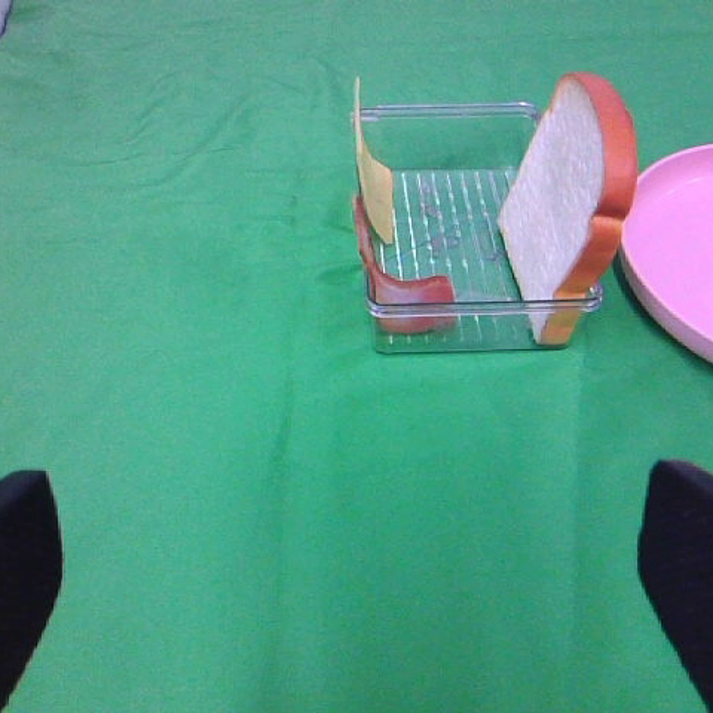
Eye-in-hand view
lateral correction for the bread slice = Right
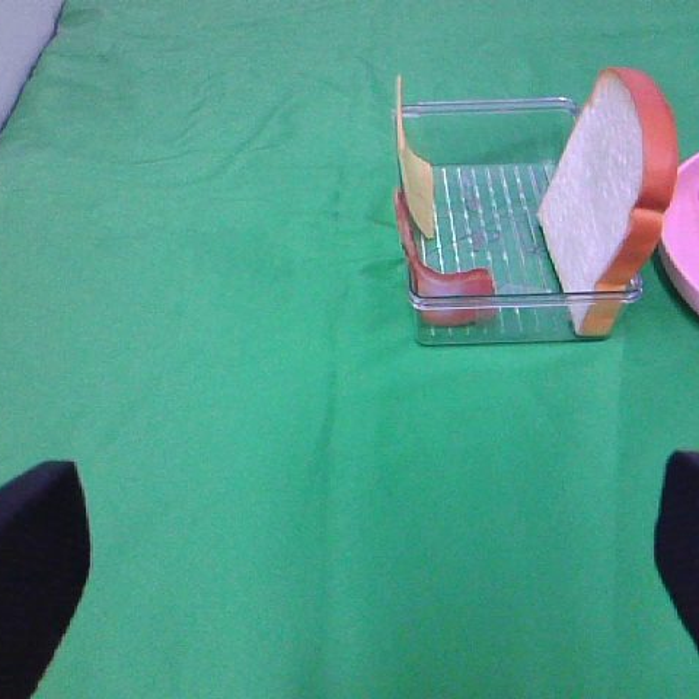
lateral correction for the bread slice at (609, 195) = Right
